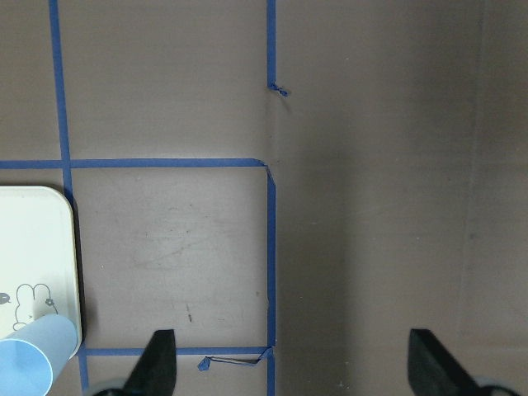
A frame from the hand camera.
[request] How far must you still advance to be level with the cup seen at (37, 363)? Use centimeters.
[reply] 27.7 centimeters
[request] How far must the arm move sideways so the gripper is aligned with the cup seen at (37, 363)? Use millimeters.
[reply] 289 millimeters to the left
